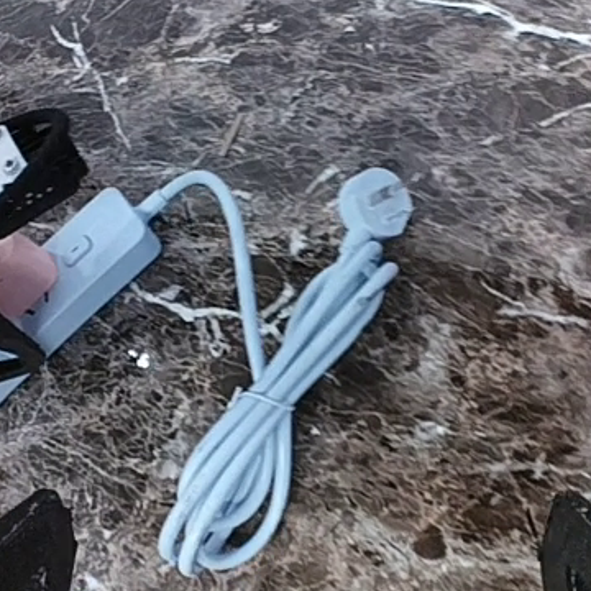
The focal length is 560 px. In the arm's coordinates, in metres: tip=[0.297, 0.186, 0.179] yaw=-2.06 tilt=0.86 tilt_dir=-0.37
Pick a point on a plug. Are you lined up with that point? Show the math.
Plug: at (373, 201)
Where the gripper would land if lowered straight down: (361, 498)
Gap right in the image ≈ 0.011 m
Gap up in the image ≈ 0.143 m
Image right, in the arm's axes = (cos(yaw), sin(yaw)) = (cos(-2.06), sin(-2.06)) = (-0.470, -0.883)
Image up, in the arm's axes = (-sin(yaw), cos(yaw)) = (0.883, -0.470)
Move = gap right × image right + gap up × image up = 0.011 × (-0.470, -0.883) + 0.143 × (0.883, -0.470) = (0.121, -0.077) m
New position = tip + move = (0.297, 0.186) + (0.121, -0.077) = (0.418, 0.109) m
Distance to move = √(0.121² + (-0.077)²) = 0.143 m
Lined up (within 0.02 m)? 0.143 ≥ 0.02, so no
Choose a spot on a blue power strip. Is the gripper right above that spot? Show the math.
Blue power strip: at (86, 255)
Where the gripper would land if lowered straight down: (361, 498)
Gap right in the image ≈ -0.143 m
Gap up in the image ≈ 0.121 m
Image right, in the arm's axes = (cos(yaw), sin(yaw)) = (cos(-2.06), sin(-2.06)) = (-0.470, -0.883)
Image up, in the arm's axes = (-sin(yaw), cos(yaw)) = (0.883, -0.470)
Move = gap right × image right + gap up × image up = -0.143 × (-0.470, -0.883) + 0.121 × (0.883, -0.470) = (0.174, 0.069) m
New position = tip + move = (0.297, 0.186) + (0.174, 0.069) = (0.471, 0.255) m
Distance to move = √(0.174² + 0.069²) = 0.187 m
Lined up (within 0.02 m)? 0.187 ≥ 0.02, so no
